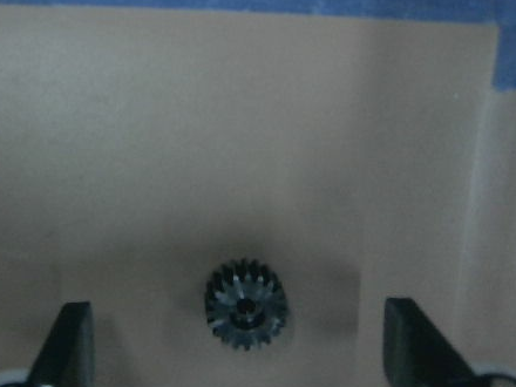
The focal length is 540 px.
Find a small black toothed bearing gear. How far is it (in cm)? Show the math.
Pixel: (245, 299)
Edge pixels: (232, 262), (257, 345)
Size in pixels = √((257 - 232)² + (345 - 262)²) = 87 px
Actual size ≈ 2.5 cm
Depth = focal length · actual size / size in pixels = 540 · 2.5 / 87 = 15.5 cm
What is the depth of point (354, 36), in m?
0.142
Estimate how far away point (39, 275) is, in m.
0.153
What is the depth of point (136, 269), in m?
0.153
